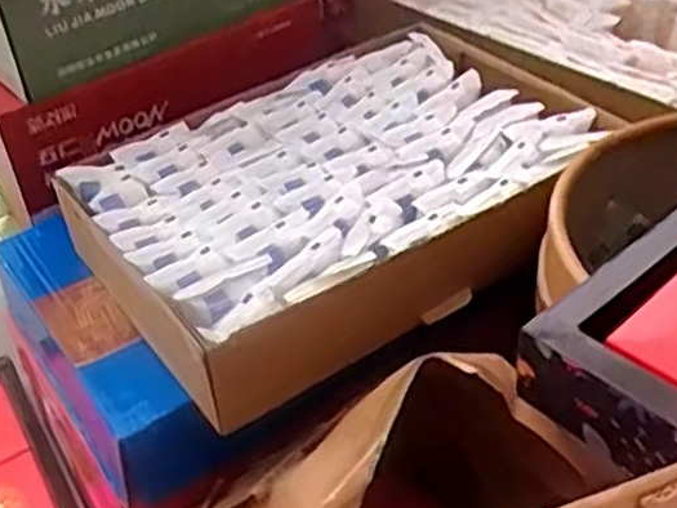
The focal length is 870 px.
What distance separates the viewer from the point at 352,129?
2.875ft

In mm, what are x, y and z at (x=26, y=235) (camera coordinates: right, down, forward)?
(-324, -19, 882)

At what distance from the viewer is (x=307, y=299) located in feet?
2.150

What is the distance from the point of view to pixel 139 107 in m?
0.962

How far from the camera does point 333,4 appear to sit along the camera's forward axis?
1195mm

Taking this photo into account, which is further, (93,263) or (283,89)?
(283,89)

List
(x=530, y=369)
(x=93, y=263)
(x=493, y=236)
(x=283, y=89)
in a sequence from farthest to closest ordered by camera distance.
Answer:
(x=283, y=89)
(x=93, y=263)
(x=493, y=236)
(x=530, y=369)

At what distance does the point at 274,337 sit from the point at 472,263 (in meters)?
0.191

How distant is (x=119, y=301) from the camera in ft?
2.688

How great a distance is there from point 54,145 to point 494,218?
517 mm

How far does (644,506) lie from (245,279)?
40.7 cm

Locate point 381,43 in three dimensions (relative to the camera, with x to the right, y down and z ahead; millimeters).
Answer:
(49, -243, 999)

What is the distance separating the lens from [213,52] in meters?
0.997

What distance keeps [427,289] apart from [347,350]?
0.273 feet

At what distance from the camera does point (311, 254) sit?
2.316 ft

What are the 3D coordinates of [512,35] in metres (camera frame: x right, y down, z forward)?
(0.200, -0.252, 1.009)

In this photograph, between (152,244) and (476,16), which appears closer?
(152,244)

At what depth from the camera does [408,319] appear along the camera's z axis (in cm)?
72.7

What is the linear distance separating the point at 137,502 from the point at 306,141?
0.376 metres

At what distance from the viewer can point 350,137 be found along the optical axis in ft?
2.839

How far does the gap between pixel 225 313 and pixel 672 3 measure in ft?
2.320

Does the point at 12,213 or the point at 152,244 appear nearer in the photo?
the point at 152,244

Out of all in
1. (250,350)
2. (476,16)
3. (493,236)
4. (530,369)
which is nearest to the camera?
(530,369)
